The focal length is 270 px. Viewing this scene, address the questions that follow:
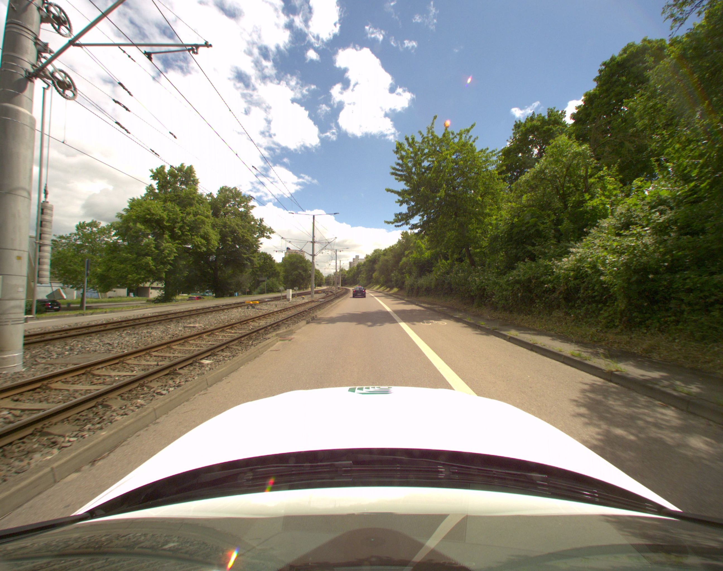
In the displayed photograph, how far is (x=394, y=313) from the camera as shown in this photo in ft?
48.2

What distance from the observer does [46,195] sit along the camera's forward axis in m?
5.57

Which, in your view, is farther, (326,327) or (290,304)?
(290,304)

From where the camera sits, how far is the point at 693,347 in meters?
4.71

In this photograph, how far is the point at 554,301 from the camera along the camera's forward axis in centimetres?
848

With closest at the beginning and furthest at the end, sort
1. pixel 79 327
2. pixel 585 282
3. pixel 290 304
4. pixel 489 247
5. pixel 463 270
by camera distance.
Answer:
1. pixel 585 282
2. pixel 79 327
3. pixel 489 247
4. pixel 463 270
5. pixel 290 304

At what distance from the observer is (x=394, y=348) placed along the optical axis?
663 centimetres

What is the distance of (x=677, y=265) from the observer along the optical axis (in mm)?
5499

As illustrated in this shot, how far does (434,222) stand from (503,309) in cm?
681

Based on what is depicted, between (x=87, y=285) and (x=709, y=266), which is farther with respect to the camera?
(x=87, y=285)

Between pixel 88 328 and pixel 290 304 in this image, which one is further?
pixel 290 304

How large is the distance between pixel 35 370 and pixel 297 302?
19.4 meters

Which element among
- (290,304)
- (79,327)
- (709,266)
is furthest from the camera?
(290,304)

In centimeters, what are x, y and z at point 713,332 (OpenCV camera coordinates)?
(593, 83, 463)

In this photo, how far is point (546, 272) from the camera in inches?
354

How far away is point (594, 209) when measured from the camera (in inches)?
392

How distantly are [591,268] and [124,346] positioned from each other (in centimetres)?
1222

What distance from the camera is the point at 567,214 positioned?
1132 cm

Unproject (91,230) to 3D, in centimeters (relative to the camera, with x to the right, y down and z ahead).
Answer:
(-3816, -725, 3748)

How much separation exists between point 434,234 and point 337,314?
307 inches

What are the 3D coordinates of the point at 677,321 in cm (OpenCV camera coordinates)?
(591, 70, 515)

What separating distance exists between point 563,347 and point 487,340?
1830 millimetres

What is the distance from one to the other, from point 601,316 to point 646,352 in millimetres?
1653
